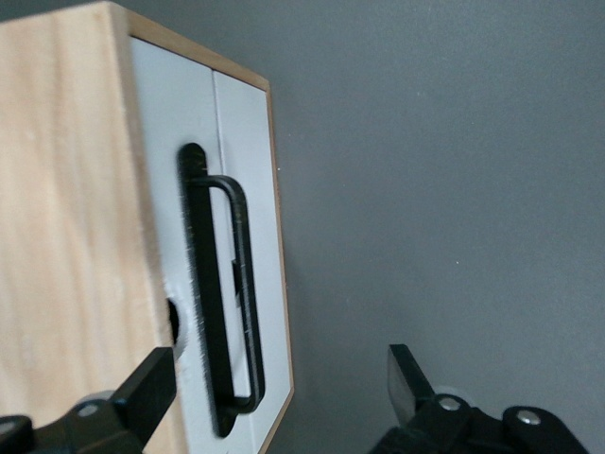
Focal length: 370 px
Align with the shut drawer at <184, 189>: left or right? left
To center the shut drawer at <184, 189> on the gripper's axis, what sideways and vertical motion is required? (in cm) left 6.3 and up 8.2
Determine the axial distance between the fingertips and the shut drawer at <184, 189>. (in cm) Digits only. 6.4
